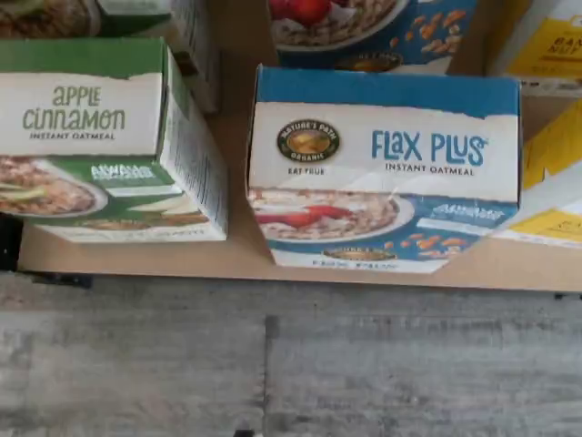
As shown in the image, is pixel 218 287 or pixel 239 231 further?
pixel 218 287

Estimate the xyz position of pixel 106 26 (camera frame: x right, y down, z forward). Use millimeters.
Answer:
(-118, -124, 339)

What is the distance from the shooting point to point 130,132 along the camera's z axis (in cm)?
25.8

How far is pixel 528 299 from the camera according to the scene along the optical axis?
513 millimetres

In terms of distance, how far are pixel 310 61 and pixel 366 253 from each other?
0.450ft

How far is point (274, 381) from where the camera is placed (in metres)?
0.509

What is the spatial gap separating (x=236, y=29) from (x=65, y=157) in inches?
10.94

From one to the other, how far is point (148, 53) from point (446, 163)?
0.151 metres

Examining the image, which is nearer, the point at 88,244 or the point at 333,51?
the point at 333,51

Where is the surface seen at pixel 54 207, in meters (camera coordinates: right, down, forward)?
(-0.143, -0.012, 0.323)

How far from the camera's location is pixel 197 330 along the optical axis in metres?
0.521

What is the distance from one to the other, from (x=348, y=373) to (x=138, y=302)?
8.29 inches

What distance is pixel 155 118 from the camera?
0.852 ft

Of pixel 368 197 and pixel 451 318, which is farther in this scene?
pixel 451 318

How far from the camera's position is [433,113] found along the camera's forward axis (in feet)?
0.832

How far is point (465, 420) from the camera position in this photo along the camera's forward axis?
1.626 ft

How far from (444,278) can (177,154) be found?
25.4cm

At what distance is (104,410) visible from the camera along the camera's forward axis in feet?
1.681

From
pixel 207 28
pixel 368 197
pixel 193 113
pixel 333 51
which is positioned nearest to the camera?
pixel 368 197

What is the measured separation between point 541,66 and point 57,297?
1.540 ft

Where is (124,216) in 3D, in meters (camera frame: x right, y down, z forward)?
(-0.110, -0.008, 0.346)

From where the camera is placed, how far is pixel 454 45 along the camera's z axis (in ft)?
1.241

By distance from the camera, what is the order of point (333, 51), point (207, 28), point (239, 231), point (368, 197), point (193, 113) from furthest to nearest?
point (239, 231), point (207, 28), point (333, 51), point (193, 113), point (368, 197)
